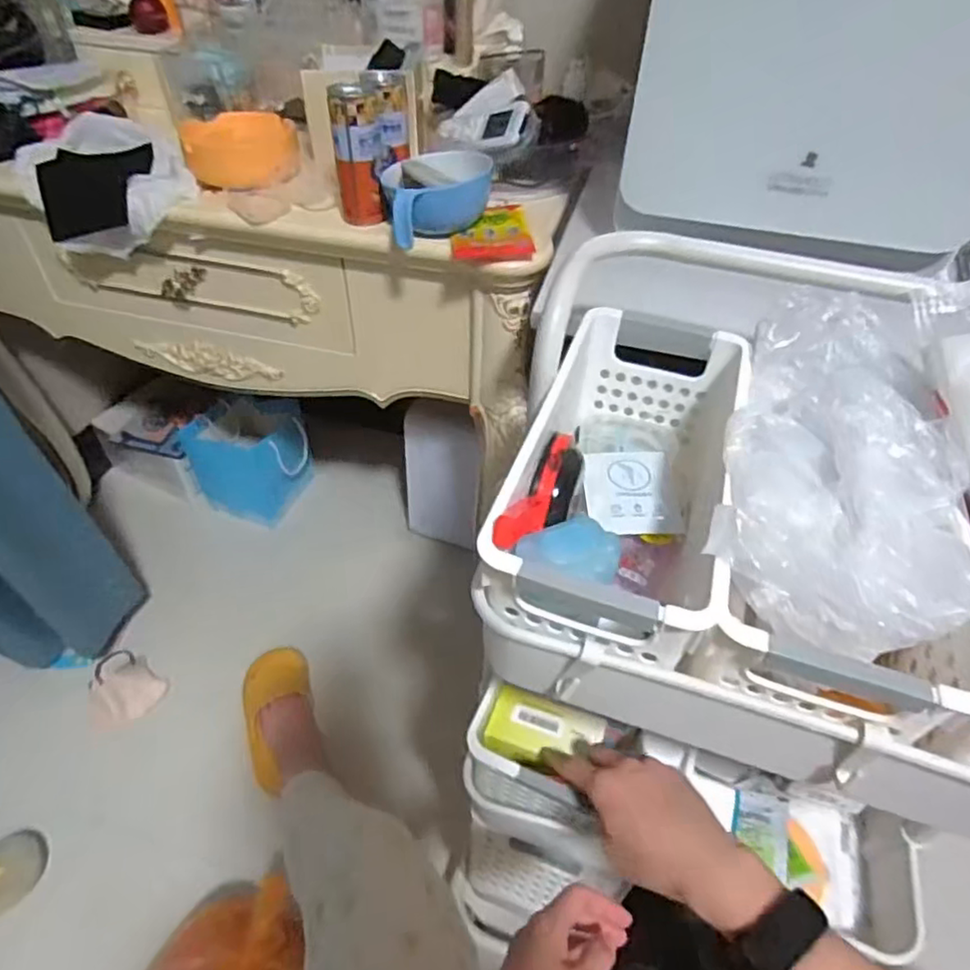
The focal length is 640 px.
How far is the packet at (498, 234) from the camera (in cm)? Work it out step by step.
Edges: (449, 240), (534, 239)
True span ≈ 9.6 cm
Span in pixels = √((534 − 449)² + (240 − 239)²) = 85 px
Distance from the camera = focal length × true span ÷ span in pixels = 640 × 9.6 ÷ 85 = 72.3 cm
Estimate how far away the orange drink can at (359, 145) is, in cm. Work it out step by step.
Edges: (350, 82), (366, 227)
True span ≈ 16.1 cm
Span in pixels = √((366 − 350)² + (227 − 82)²) = 146 px
Distance from the camera = focal length × true span ÷ span in pixels = 640 × 16.1 ÷ 146 = 70.6 cm
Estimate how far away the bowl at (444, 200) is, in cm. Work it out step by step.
Edges: (380, 180), (493, 180)
True span ≈ 12.3 cm
Span in pixels = 493 − 380 = 113 px
Distance from the camera = focal length × true span ÷ span in pixels = 640 × 12.3 ÷ 113 = 69.7 cm
